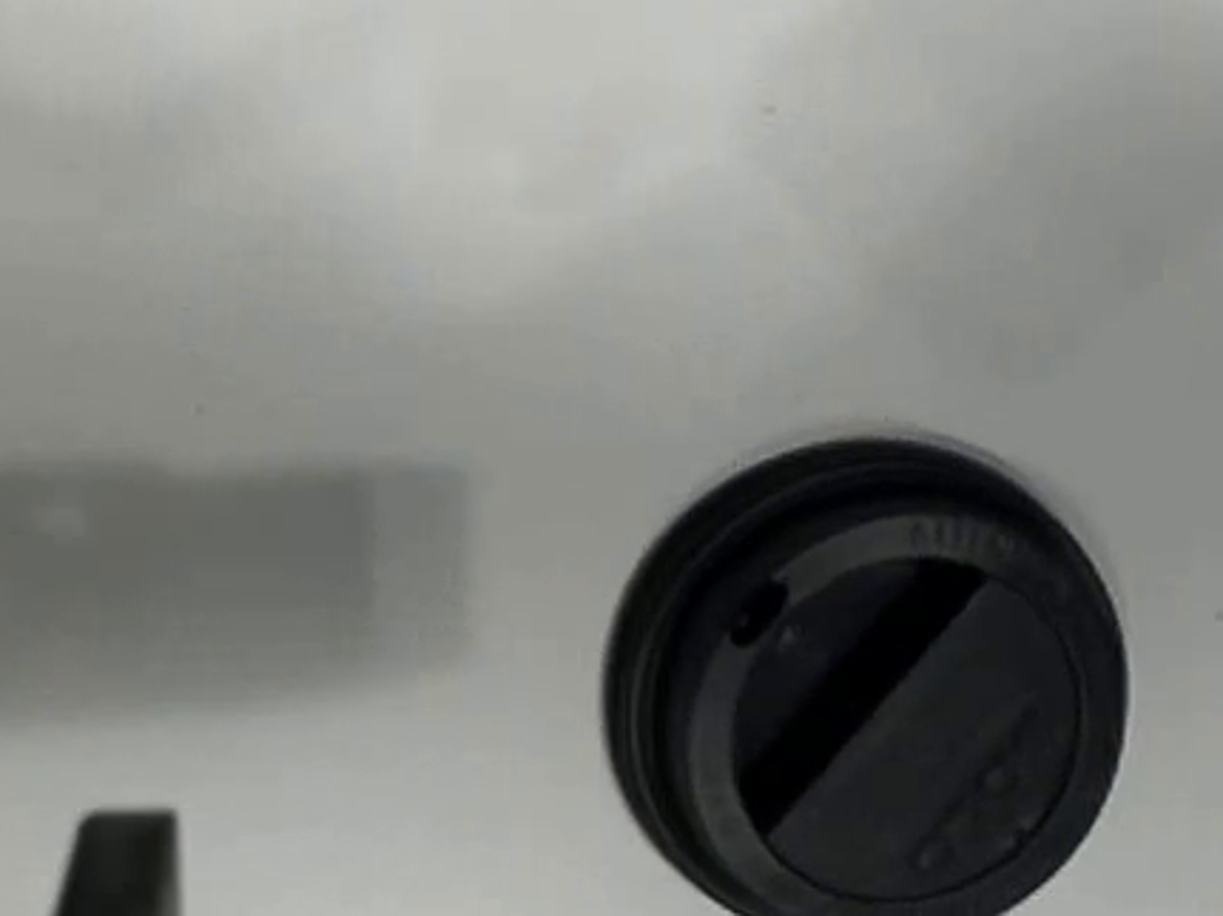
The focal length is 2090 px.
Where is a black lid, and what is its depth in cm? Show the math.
Location: (863, 658)
Edges: (607, 694), (1124, 694)
Size in pixels = 1124 − 607 = 517 px
Actual size ≈ 7.5 cm
Depth = focal length × actual size / size in pixels = 2090 × 7.5 / 517 = 30.3 cm
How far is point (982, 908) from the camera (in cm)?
31.0
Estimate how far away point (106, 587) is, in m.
0.31
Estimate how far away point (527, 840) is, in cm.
32.5
